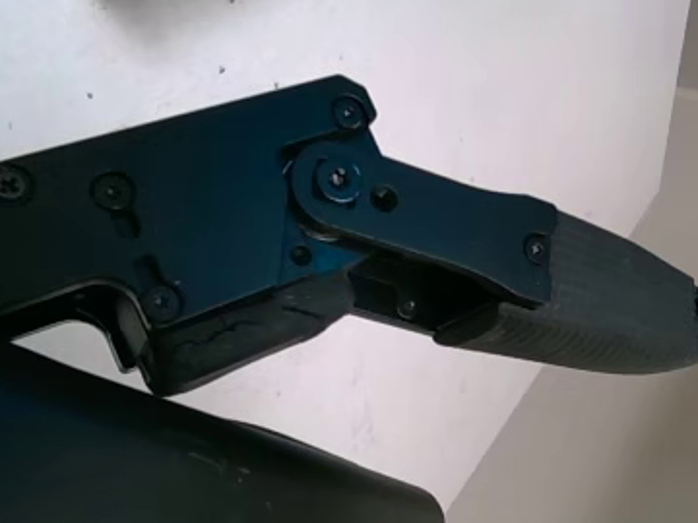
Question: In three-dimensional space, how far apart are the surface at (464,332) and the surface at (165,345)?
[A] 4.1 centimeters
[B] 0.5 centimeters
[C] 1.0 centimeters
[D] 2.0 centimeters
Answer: [A] 4.1 centimeters

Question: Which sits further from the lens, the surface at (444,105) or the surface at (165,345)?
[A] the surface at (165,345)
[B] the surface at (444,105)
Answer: [B] the surface at (444,105)

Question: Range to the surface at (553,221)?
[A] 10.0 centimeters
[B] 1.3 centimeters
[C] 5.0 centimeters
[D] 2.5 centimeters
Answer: [A] 10.0 centimeters

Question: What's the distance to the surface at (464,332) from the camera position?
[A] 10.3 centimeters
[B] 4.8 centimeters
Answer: [A] 10.3 centimeters

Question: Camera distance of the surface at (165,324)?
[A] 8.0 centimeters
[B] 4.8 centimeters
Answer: [A] 8.0 centimeters

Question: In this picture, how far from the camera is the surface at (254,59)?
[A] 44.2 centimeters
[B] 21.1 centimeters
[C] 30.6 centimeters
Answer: [C] 30.6 centimeters

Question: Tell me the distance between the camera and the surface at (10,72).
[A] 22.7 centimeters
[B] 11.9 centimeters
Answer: [A] 22.7 centimeters

